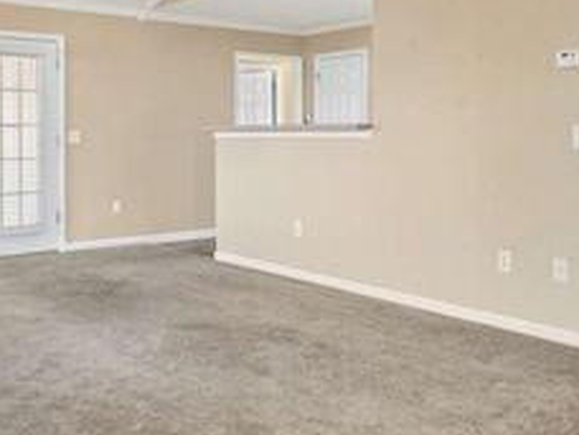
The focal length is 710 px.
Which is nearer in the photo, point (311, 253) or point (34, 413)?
point (34, 413)

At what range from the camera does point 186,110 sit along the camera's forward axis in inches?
306

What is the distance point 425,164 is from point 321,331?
1307 mm

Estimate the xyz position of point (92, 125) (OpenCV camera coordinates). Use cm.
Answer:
(-204, -95, 710)

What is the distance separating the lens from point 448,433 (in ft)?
9.61

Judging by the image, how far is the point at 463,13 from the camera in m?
4.43

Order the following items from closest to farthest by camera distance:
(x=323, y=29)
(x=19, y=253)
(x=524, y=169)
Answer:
(x=524, y=169) < (x=19, y=253) < (x=323, y=29)

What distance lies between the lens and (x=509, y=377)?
359 cm

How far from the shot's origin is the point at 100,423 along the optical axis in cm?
290

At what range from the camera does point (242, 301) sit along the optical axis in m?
5.02

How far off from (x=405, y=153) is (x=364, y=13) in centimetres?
332

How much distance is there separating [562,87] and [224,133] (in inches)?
122

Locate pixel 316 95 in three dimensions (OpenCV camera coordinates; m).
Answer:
(0.30, -1.52, 8.74)

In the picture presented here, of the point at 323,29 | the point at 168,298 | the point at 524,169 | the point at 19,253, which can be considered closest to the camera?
the point at 524,169

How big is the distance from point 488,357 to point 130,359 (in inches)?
72.7

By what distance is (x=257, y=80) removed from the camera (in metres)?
8.84

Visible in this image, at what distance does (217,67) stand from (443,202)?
410cm

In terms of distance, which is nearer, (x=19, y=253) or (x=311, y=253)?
(x=311, y=253)

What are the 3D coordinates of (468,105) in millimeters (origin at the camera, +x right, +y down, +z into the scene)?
(1072, -701, 4450)

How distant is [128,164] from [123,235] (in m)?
0.75

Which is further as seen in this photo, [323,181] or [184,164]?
[184,164]

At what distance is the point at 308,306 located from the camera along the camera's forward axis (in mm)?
4898

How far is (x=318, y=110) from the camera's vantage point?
28.7 ft
